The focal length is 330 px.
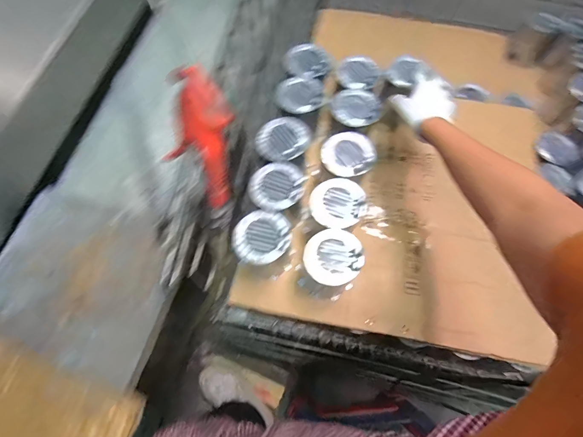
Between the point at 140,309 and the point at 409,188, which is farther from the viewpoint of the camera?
the point at 409,188

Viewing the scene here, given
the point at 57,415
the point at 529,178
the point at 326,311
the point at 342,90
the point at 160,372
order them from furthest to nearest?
1. the point at 160,372
2. the point at 342,90
3. the point at 326,311
4. the point at 529,178
5. the point at 57,415

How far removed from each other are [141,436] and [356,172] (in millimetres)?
773

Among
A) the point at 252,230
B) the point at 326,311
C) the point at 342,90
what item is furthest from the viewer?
the point at 342,90

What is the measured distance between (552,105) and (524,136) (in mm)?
309

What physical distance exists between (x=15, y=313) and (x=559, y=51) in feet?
4.109

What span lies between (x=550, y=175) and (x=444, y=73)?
1.768 feet

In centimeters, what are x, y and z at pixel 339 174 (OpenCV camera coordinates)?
(8.4, -7.7, 57.5)

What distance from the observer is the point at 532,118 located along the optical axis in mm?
782

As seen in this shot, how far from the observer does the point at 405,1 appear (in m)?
1.155

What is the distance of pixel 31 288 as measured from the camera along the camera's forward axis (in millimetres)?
339

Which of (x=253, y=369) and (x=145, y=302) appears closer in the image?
(x=145, y=302)

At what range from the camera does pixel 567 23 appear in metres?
0.880

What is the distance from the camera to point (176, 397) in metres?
0.882

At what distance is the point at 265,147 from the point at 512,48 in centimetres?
82.9

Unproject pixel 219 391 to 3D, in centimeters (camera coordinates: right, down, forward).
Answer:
(-18.2, 43.8, 83.6)

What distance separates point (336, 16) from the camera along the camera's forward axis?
1.049 meters

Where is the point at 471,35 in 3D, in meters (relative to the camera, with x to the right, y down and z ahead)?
(0.525, -0.533, 0.960)

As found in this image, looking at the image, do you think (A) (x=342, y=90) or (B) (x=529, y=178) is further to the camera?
(A) (x=342, y=90)

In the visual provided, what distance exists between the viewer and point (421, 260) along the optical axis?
2.041 feet

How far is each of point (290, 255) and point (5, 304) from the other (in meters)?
0.408

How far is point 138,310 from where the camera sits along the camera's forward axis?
33.2 cm

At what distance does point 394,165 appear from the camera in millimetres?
701
